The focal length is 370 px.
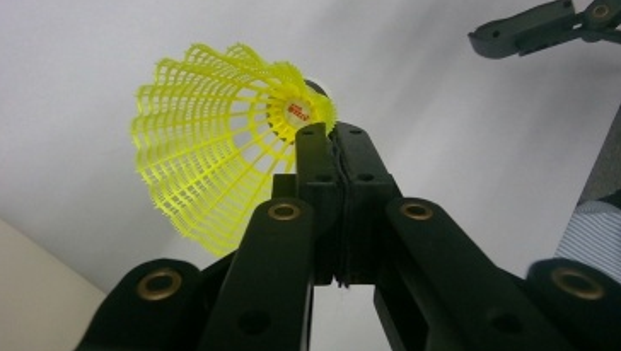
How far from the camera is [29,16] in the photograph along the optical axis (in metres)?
0.236

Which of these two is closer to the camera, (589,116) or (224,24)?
(224,24)

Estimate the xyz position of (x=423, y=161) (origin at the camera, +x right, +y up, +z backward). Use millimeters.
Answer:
(80, 10, -264)

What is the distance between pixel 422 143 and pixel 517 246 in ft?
0.323

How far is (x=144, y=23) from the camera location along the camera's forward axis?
0.813ft

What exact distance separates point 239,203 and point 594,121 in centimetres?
29.2

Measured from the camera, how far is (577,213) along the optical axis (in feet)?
1.164

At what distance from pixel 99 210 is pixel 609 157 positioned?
1.397 m

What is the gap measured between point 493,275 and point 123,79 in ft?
0.812

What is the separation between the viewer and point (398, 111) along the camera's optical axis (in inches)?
10.55

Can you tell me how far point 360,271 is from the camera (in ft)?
0.299

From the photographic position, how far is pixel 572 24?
0.158 m

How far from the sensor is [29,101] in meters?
0.226

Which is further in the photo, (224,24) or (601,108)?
(601,108)

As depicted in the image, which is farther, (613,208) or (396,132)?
(613,208)

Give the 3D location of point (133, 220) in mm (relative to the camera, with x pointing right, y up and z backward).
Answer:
(-108, -28, -224)

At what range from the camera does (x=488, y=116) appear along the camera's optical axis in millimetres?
279

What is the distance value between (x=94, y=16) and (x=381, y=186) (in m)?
0.250

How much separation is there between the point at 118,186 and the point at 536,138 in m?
0.298

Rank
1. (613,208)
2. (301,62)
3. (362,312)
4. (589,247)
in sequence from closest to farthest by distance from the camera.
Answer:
(362,312)
(301,62)
(589,247)
(613,208)

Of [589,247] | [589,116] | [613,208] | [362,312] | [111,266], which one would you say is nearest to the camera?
[111,266]

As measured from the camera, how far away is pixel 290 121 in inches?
6.57

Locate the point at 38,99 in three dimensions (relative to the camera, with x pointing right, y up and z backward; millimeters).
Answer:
(-172, 48, -228)
